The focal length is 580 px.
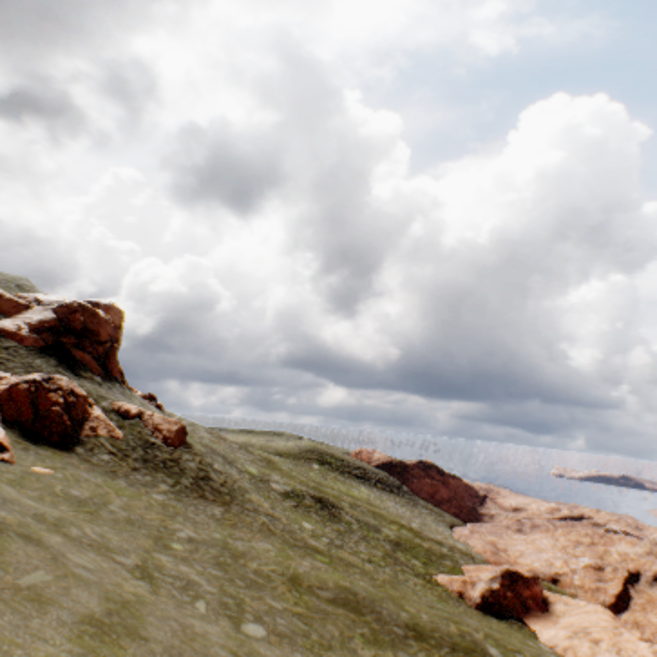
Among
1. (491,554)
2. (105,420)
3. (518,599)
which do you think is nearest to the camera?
(105,420)

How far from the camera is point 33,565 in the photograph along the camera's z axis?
12.5 m

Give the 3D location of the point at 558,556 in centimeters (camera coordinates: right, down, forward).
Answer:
(2646, 2630, 6795)

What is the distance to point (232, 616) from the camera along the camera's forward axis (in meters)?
19.6

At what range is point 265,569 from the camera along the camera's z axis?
26.8m

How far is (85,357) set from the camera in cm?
4106

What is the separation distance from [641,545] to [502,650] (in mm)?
63620

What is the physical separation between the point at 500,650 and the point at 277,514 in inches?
592

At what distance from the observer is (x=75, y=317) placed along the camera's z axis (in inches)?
1662

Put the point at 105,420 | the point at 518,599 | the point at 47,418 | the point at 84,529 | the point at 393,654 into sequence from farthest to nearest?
the point at 518,599, the point at 105,420, the point at 47,418, the point at 393,654, the point at 84,529

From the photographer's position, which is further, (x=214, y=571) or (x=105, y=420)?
(x=105, y=420)

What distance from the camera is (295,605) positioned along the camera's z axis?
960 inches

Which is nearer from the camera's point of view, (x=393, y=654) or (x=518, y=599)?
(x=393, y=654)

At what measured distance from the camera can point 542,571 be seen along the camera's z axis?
62.5 metres

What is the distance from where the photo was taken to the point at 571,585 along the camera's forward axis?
60.6 metres

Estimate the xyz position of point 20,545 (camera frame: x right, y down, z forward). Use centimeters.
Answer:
(-700, 494, 1337)

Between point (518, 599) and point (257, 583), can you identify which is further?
point (518, 599)

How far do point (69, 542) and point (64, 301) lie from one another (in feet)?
94.4

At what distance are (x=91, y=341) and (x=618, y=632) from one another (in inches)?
1666

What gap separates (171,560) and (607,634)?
3258 centimetres

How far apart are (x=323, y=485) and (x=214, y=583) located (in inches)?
1680

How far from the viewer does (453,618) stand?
31.5 metres

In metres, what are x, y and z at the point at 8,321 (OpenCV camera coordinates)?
(-21.36, -0.46, 38.57)
